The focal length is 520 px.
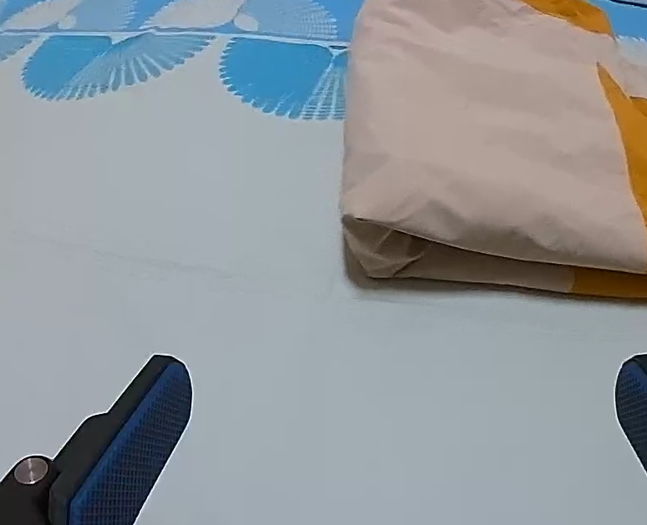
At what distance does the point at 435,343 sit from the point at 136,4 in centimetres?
65.5

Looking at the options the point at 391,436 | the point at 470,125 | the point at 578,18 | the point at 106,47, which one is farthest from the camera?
the point at 106,47

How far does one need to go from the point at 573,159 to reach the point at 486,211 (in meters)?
0.093

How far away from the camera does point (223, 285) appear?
354 millimetres

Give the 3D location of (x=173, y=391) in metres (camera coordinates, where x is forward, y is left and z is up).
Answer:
(0.112, 0.035, -0.029)

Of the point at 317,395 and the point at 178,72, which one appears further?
the point at 178,72

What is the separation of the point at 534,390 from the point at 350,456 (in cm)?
11.9

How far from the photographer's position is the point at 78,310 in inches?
13.50

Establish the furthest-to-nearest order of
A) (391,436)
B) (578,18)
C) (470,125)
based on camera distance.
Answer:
(578,18)
(470,125)
(391,436)

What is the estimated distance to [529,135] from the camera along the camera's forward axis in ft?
1.121

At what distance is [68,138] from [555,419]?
48.8cm

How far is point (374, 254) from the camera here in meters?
0.326

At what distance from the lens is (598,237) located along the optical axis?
0.296 m

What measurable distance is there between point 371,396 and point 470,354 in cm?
6.9

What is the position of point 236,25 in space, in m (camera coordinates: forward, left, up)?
(0.601, 0.120, 0.296)

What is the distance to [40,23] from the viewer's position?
25.61 inches

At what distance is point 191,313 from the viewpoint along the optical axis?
0.340 meters

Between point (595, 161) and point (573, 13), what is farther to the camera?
point (573, 13)

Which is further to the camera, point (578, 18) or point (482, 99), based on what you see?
point (578, 18)

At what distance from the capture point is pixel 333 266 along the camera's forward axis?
0.361m

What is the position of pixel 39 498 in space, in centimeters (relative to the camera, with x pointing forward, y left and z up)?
(7.4, 5.1, -4.2)

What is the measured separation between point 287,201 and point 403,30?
0.613 feet

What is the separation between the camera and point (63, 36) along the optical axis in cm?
61.2
